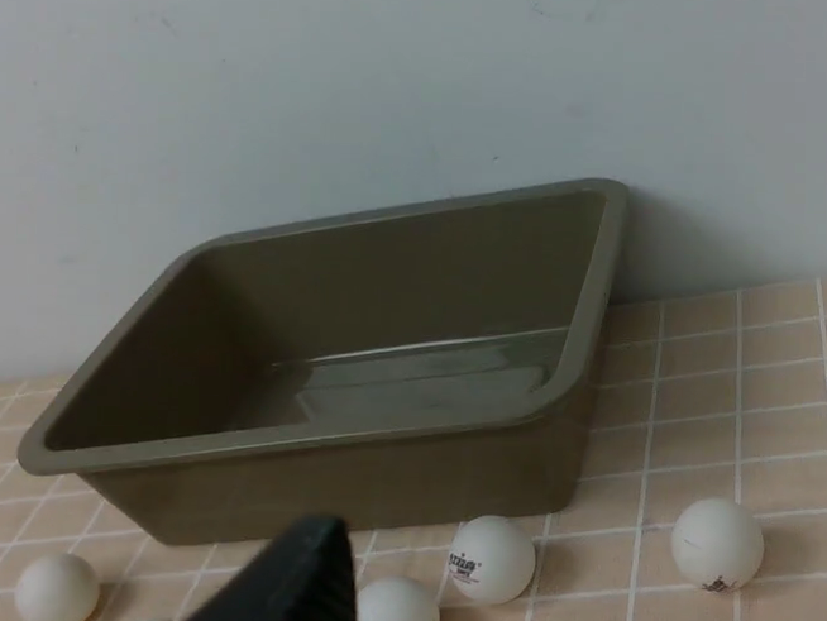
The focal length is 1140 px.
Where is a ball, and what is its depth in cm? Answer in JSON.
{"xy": [713, 531], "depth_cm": 48.7}
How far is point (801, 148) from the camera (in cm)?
65.6
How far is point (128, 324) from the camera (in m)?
0.680
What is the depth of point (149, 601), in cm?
60.3
